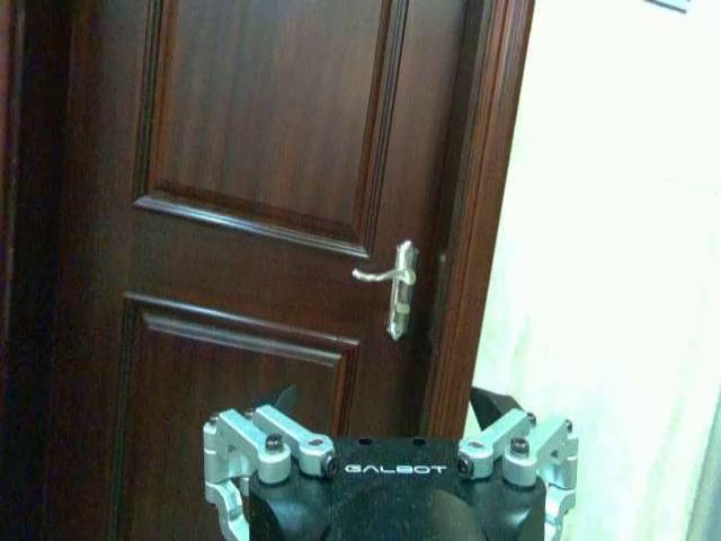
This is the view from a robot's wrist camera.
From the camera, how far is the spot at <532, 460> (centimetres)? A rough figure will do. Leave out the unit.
12
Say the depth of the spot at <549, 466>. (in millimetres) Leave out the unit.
144
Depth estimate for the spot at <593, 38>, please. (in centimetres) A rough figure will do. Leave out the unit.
59
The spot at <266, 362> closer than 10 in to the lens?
No.
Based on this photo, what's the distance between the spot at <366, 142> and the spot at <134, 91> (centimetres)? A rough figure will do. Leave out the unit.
40
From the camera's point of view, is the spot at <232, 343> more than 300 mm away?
Yes.
